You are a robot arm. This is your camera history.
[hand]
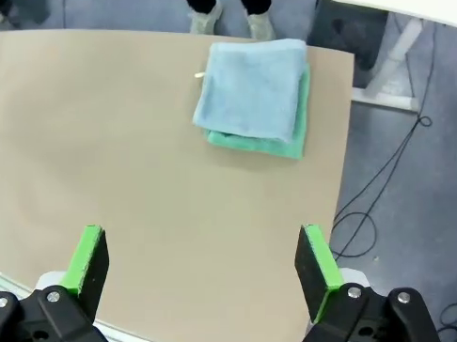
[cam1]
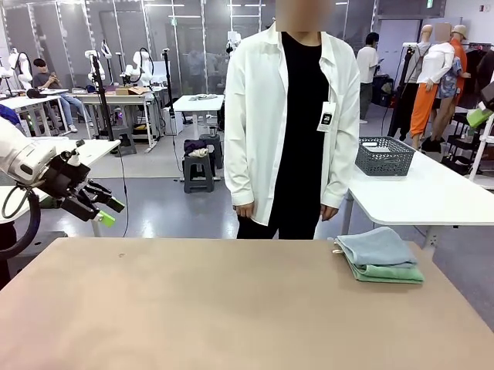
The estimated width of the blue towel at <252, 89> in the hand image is 17 cm.
